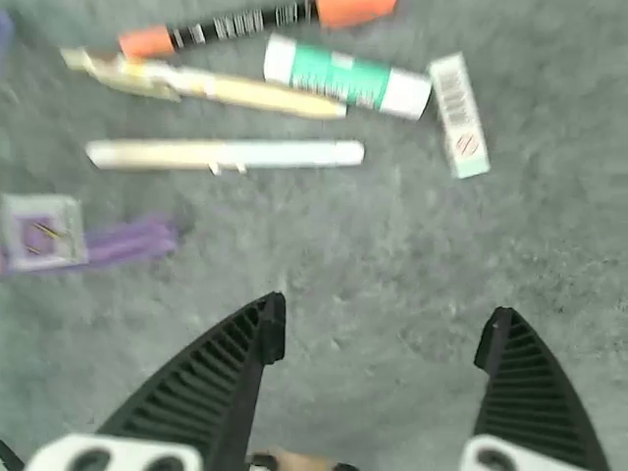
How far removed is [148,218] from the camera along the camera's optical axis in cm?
24.1

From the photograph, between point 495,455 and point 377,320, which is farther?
point 377,320

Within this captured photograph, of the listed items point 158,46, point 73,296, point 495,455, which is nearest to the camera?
point 495,455

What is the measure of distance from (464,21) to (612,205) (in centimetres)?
12.6

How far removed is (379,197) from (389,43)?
79mm

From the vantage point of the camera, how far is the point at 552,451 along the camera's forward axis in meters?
0.07

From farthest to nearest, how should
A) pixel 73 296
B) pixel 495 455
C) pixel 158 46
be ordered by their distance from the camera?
pixel 73 296
pixel 158 46
pixel 495 455

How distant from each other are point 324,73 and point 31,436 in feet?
0.89

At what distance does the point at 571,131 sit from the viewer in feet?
0.76

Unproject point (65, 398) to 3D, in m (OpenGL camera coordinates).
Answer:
(-0.152, -0.096, -0.261)

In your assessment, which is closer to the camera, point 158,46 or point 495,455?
point 495,455

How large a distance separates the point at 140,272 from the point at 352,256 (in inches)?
4.65

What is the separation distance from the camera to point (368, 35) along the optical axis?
226 millimetres

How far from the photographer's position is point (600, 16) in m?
0.22

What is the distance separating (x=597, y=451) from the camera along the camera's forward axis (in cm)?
7.4

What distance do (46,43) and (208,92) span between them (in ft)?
0.29

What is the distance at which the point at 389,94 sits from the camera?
0.22 m

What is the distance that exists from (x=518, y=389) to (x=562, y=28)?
208 millimetres

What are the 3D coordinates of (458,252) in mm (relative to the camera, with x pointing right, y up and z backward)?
(75, -9, -244)

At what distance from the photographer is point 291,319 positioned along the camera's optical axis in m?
0.25

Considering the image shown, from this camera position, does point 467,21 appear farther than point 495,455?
Yes

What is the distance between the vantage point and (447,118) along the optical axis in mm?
222

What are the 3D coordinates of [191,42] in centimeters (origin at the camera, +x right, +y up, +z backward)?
(-6.7, 9.9, -22.7)
